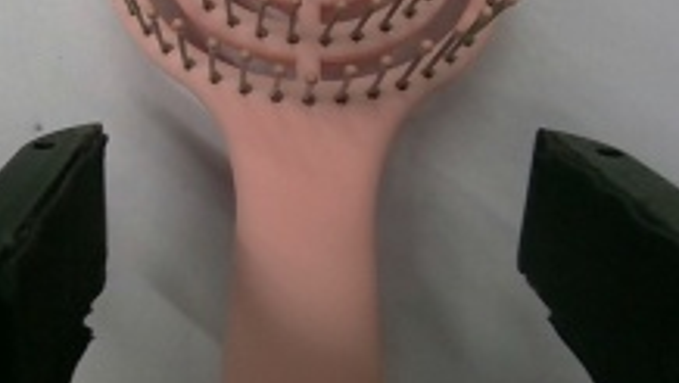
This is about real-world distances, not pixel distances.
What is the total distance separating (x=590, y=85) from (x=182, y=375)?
0.087 meters

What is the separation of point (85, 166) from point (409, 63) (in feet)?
0.161

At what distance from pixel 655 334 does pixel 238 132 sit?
5.6 cm

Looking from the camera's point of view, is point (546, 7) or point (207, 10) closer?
point (207, 10)

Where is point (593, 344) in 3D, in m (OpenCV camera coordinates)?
(0.029, 0.017, 0.085)

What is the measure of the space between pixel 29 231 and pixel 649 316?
6.3 centimetres

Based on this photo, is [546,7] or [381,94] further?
[546,7]

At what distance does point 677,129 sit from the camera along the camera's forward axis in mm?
127

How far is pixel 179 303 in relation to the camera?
11.5cm

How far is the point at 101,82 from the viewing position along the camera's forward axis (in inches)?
4.54

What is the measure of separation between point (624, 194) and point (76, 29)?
0.091m

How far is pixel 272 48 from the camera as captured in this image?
0.099 m

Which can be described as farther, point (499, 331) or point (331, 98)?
point (499, 331)

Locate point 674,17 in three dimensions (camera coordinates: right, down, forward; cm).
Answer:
(6.0, -3.2, 12.9)

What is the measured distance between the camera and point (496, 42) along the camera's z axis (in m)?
0.124

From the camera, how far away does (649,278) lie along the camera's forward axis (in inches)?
2.92

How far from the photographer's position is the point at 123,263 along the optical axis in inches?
4.48

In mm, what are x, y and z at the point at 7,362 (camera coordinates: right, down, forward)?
(-31, 16, 61)

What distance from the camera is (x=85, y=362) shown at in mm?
112

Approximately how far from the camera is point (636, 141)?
0.126 meters

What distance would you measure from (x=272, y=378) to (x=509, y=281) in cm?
4.8
